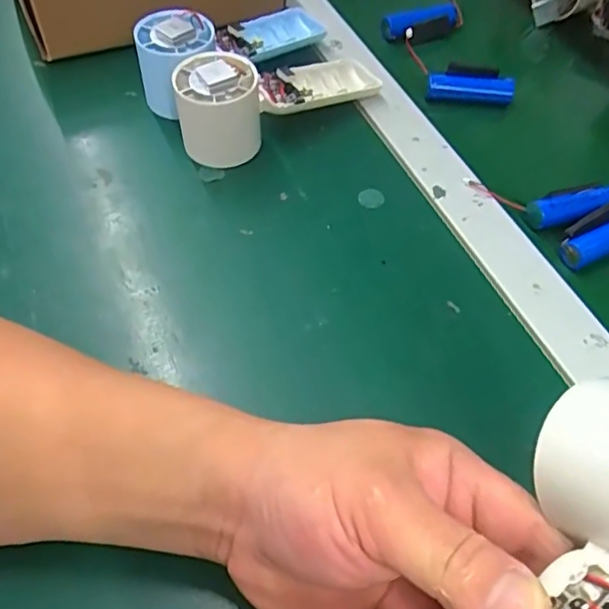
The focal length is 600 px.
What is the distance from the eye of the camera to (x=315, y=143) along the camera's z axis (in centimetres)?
41.6

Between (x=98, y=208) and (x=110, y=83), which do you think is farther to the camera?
(x=110, y=83)

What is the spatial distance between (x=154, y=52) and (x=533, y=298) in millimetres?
288

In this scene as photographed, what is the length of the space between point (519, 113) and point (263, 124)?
31.2cm

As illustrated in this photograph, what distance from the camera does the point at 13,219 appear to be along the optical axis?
0.369m

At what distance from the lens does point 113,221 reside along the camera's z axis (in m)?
0.369

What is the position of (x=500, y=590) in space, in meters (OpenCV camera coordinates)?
(0.052, 0.076, 0.158)

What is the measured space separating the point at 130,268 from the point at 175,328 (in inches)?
1.97

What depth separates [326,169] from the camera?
401mm

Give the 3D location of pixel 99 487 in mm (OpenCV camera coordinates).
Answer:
(-74, 67, 216)

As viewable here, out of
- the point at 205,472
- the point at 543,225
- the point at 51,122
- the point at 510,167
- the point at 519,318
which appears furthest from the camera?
the point at 510,167

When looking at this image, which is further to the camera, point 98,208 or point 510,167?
point 510,167

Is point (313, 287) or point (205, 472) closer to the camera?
point (205, 472)

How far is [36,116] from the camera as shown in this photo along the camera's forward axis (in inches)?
16.46

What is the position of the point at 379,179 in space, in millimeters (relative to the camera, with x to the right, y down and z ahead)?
(50, -84, 397)

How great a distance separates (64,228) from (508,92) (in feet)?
1.080

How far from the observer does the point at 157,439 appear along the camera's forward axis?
0.706 ft

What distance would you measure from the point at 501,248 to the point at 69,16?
1.180ft

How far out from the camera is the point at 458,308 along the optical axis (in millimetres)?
343

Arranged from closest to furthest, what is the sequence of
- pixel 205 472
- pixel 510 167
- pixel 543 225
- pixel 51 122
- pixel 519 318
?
pixel 205 472
pixel 519 318
pixel 543 225
pixel 51 122
pixel 510 167

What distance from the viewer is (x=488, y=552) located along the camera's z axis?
0.545ft

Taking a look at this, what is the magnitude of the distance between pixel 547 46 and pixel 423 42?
0.428ft

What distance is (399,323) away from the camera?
0.338m
